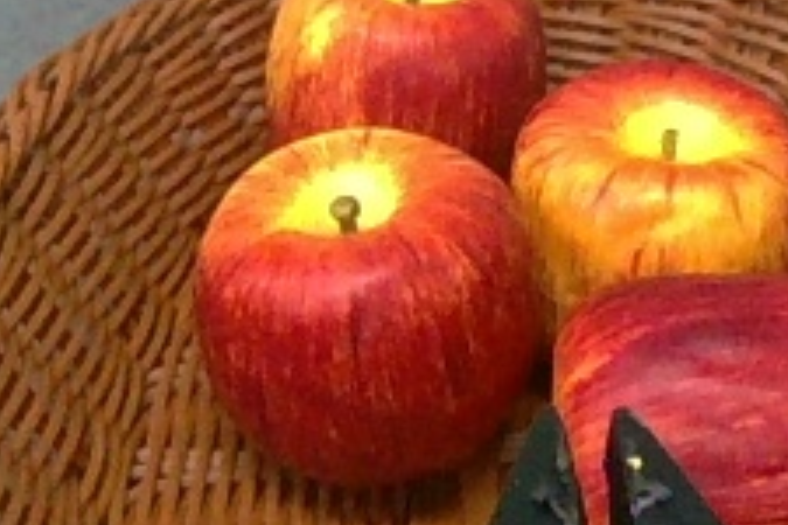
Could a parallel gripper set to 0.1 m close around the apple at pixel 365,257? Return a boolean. True
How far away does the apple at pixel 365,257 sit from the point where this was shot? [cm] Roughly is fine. Depth: 26 cm.
